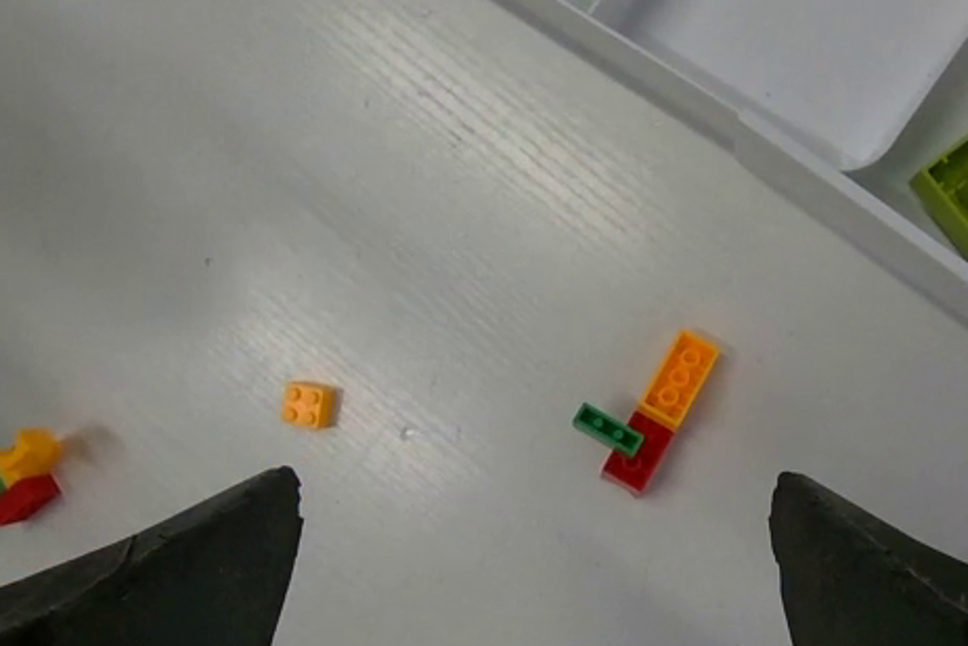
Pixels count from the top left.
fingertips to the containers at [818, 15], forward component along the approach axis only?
Around 7.8 inches.

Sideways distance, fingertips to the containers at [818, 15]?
3.6 inches right.

